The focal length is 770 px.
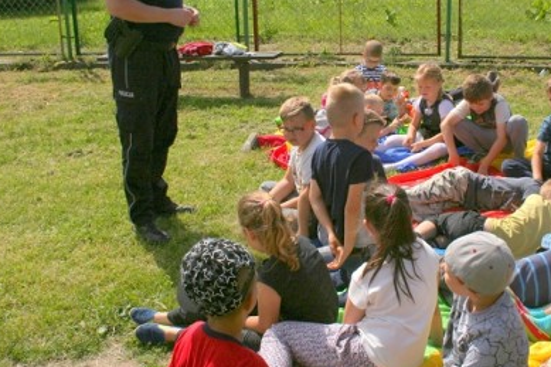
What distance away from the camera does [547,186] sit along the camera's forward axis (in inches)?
192

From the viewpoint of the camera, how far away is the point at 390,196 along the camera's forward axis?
319 cm

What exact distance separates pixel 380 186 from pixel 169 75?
8.22 feet

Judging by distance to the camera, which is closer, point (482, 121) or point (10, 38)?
point (482, 121)

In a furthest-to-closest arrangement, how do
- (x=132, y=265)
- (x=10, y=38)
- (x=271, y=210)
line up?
(x=10, y=38)
(x=132, y=265)
(x=271, y=210)

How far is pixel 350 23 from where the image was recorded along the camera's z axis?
601 inches

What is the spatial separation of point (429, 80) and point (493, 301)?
398 cm

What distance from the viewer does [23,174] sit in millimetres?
7024

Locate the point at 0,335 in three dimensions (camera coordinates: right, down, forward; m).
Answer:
(-1.42, 0.78, 4.20)

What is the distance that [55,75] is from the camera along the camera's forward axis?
12054 mm

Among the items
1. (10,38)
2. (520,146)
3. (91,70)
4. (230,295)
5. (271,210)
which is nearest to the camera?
(230,295)

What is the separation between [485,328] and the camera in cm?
278

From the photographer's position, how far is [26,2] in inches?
777

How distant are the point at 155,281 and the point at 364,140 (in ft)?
5.46

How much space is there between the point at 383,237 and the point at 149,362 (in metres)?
1.41

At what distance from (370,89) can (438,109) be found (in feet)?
3.44

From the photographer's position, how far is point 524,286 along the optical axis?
402cm

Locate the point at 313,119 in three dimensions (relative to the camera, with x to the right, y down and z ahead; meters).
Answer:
(0.24, -0.40, 4.83)

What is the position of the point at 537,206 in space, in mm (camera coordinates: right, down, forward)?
(1583, 140, 4564)

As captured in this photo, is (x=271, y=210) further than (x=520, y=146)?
No

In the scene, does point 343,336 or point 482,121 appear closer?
point 343,336

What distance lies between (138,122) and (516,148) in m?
2.99

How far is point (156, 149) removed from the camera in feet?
18.4
